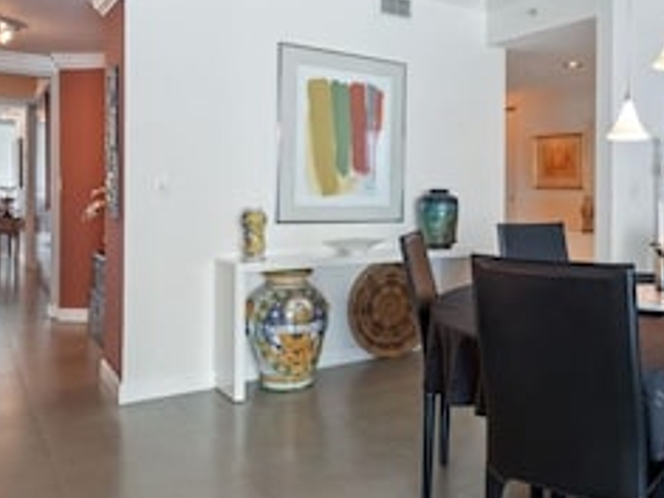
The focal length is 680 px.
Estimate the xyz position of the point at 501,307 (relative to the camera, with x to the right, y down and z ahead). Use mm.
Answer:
(443, 144, 1673)

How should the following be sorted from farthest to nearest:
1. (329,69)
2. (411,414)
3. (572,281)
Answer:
(329,69) > (411,414) > (572,281)

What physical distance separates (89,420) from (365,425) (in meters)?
1.40

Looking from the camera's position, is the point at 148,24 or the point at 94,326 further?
the point at 94,326

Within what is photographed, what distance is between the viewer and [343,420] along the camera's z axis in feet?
11.8

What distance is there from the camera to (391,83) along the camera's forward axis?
185 inches

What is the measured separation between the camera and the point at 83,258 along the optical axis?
263 inches

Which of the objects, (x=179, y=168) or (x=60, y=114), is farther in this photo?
(x=60, y=114)

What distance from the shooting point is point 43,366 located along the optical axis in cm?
508

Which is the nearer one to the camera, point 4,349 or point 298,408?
point 298,408

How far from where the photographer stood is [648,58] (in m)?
4.08

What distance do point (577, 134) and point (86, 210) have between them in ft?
16.1

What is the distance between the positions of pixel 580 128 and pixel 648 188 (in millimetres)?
3267

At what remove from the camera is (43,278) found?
926 centimetres

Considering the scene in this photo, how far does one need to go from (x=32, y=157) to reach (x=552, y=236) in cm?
754

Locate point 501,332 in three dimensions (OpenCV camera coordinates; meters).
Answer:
(0.45, 0.21, 1.70)

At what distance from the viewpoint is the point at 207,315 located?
4.25 m

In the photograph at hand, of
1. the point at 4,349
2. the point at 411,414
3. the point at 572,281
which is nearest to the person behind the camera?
the point at 572,281

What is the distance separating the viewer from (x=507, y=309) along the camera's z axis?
1.66m

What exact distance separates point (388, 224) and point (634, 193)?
1.70 meters

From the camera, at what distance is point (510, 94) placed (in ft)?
26.3

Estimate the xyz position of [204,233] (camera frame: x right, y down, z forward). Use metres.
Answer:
(-0.66, -0.10, 4.21)

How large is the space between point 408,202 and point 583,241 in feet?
10.5
